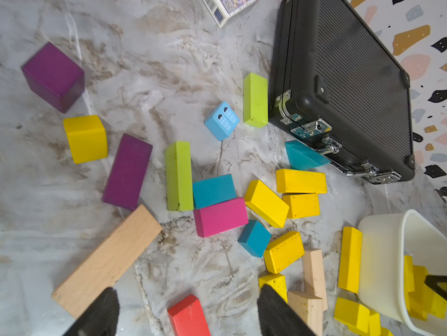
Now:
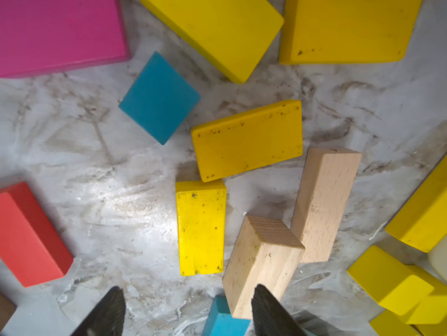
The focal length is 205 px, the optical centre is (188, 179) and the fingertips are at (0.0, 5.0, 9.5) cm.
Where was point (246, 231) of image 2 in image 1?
[293, 299]
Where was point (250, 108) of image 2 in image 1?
[280, 236]
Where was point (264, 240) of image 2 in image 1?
[308, 298]
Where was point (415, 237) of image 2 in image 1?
[350, 286]
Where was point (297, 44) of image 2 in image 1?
[293, 213]
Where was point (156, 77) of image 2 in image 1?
[256, 228]
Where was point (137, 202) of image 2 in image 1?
[242, 295]
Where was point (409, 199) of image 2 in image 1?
[339, 267]
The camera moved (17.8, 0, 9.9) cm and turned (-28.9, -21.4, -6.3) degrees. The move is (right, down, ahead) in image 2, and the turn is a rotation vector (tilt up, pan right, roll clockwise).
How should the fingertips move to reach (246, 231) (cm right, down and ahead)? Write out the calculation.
Same point in image 1: (293, 299)
Lens distortion: small
Without the rotation = (293, 299) rotated by (28.9, 21.4, 6.3) degrees = (374, 214)
Parallax in x = 374 - 246 = 128 px
Pixels from centre = 374 - 188 = 186 px
Depth = (focal length × move right - pixels from centre × move ahead) / parallax = (205 × 17.8 - 186 × 9.9) / 128 = (3649 - 1841.4) / 128 = 1807.6 / 128 = 14.1 cm
Right of the camera ≈ 4.0 cm
Down from the camera ≈ 3.3 cm
Offset = (right, down, depth) - fingertips = (4.0, 3.3, 14.1) - (0.0, 5.0, 9.5) = (4.0, -1.7, 4.6) cm
Between the fingers? no
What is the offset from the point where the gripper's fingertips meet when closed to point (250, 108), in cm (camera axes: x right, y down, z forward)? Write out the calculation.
Same point in image 1: (280, 236)
Lens distortion: small
Without the rotation = (280, 236) rotated by (28.9, 21.4, 6.3) degrees = (390, 148)
Parallax in x = 390 - 250 = 140 px
Pixels from centre = 390 - 188 = 202 px
Depth = (focal length × move right - pixels from centre × move ahead) / parallax = (205 × 17.8 - 202 × 9.9) / 140 = (3649 - 1999.8) / 140 = 1649.2 / 140 = 11.8 cm
Right of the camera ≈ 3.6 cm
Down from the camera ≈ -3.8 cm
Offset = (right, down, depth) - fingertips = (3.6, -3.8, 11.8) - (0.0, 5.0, 9.5) = (3.6, -8.8, 2.3) cm
Between the fingers? no
